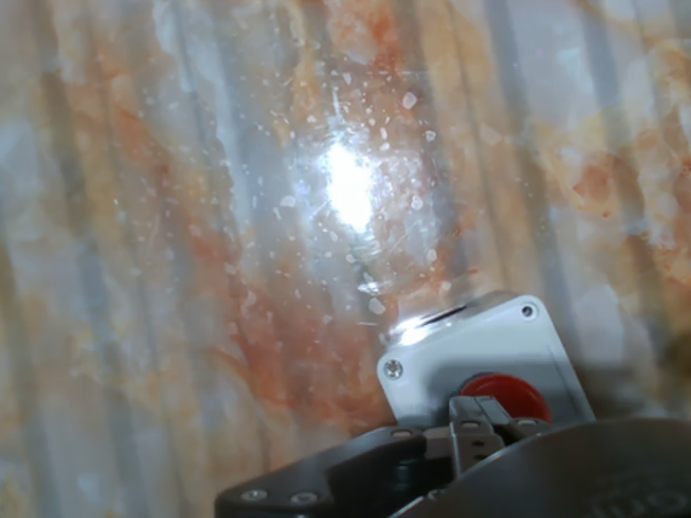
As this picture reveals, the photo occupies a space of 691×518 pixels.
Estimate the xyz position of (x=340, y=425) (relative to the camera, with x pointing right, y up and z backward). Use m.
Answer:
(-0.002, -0.084, -0.328)

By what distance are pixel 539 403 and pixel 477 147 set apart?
15.2cm

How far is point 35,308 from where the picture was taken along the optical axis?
339 millimetres

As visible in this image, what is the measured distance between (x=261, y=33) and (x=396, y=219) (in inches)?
4.61

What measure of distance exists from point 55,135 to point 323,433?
0.204 metres

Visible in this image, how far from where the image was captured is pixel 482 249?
324 mm

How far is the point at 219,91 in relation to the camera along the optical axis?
33.5cm

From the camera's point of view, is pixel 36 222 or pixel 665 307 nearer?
pixel 665 307

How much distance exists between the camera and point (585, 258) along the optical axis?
0.320 meters

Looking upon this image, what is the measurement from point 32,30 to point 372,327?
0.760 ft

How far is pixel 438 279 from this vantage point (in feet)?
1.068

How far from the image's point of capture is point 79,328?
1.104 ft

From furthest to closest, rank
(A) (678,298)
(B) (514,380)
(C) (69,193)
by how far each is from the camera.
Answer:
(C) (69,193), (A) (678,298), (B) (514,380)

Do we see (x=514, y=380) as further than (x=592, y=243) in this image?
No

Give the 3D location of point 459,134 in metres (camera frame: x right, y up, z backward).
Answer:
(0.058, 0.063, -0.326)

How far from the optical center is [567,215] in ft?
1.054

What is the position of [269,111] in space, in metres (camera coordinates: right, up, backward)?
(-0.038, 0.075, -0.333)

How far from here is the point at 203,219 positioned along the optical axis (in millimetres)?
334

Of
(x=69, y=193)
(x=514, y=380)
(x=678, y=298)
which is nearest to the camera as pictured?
(x=514, y=380)

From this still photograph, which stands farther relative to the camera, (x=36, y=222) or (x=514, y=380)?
(x=36, y=222)

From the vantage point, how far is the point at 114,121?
0.338m

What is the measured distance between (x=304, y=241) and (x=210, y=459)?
0.393 feet

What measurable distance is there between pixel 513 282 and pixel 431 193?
0.061m
